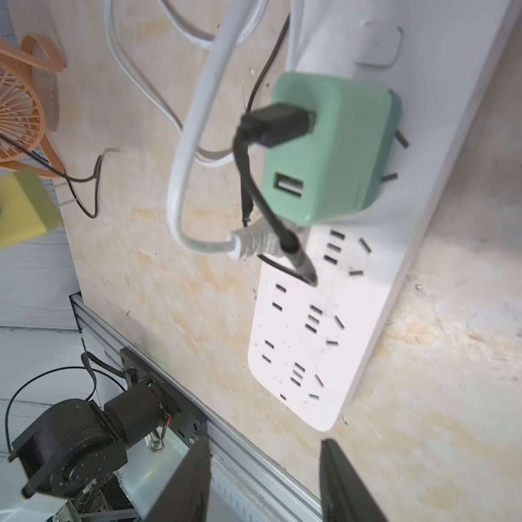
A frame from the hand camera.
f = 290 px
Query: Determine the axial distance between the fingertips and the green adapter at pixel (x=324, y=171). Answer in centimeters. Just the number.
Result: 2.8
Query: Which way must you shift to be aligned with the green adapter at pixel (x=324, y=171): left or right?
Result: right
Query: How much higher or lower than the tool line is the green adapter at pixel (x=324, y=171), as seen by the wrist camera? Answer in centimeters. Just the number. Positive means up.
Result: 7.3
